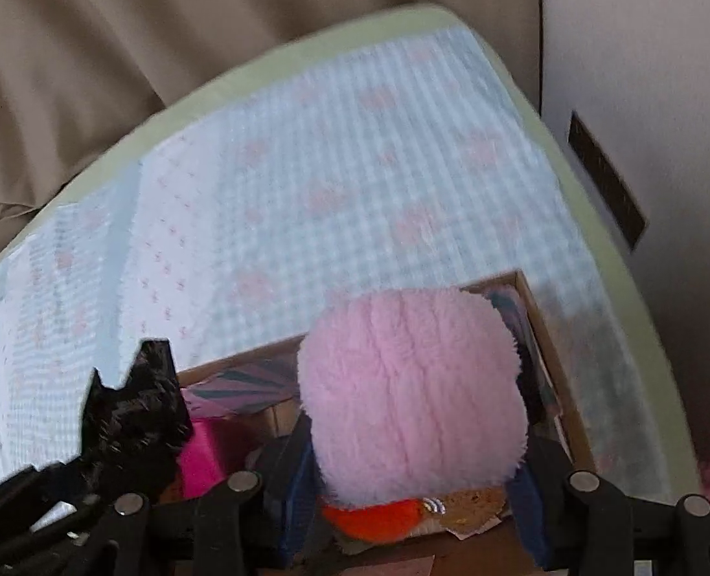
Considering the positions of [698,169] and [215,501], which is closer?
[215,501]

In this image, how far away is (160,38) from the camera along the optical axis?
0.558 metres

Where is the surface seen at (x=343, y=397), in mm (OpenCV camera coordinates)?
(-3, 24, 88)

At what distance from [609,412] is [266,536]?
262 mm

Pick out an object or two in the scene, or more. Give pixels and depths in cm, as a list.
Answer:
- fluffy pink ball [412,400]: 8.2 cm

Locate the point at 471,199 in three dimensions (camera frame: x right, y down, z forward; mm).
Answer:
(103, -80, 342)

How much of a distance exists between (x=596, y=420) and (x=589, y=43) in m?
0.495

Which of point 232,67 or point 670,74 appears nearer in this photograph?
point 670,74

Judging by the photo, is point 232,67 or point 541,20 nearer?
point 541,20

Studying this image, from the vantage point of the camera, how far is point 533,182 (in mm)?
328

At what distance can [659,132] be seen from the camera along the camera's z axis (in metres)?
0.341

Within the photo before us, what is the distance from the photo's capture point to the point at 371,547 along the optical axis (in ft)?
0.821

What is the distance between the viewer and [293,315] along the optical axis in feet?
1.181

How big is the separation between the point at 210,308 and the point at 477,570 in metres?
0.340

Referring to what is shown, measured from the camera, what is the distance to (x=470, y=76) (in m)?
0.408

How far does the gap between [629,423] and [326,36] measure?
0.654 meters

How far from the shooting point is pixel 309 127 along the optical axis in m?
0.457

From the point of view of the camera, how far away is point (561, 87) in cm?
54.7
